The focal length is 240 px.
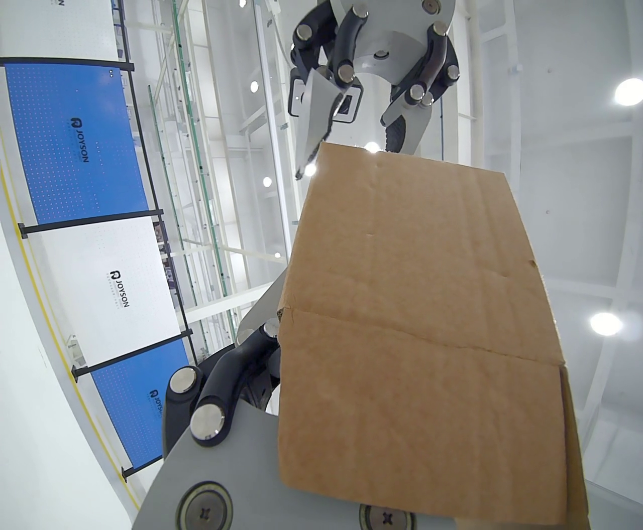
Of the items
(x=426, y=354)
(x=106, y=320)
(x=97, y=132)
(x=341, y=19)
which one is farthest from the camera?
(x=106, y=320)

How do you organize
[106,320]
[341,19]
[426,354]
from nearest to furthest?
[426,354]
[341,19]
[106,320]

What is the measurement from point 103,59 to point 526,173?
14.632 ft

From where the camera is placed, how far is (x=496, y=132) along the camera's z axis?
2.561 m

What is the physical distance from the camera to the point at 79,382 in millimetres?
2337

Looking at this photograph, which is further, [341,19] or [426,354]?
[341,19]

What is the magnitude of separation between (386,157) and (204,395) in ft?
0.347

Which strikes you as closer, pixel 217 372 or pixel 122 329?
pixel 217 372

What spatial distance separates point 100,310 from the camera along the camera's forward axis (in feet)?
7.879

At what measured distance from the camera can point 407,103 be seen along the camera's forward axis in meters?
0.135

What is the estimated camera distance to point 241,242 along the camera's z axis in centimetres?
430.5

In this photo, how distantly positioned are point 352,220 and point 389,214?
14 mm

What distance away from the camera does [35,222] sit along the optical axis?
1961 millimetres

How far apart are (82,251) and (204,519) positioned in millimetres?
3048

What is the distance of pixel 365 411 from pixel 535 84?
3.619 m

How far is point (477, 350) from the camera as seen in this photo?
0.062 meters

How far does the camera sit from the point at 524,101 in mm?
2250

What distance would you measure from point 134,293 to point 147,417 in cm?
148.1

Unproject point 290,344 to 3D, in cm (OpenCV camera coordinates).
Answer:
(-0.4, 2.2, 6.3)

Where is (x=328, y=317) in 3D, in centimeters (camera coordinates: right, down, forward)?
(0.6, 1.6, 6.6)

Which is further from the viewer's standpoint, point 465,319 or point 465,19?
point 465,19

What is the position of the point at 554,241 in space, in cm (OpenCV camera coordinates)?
(286.5, -22.0, 248.5)

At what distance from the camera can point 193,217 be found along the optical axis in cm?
392.1
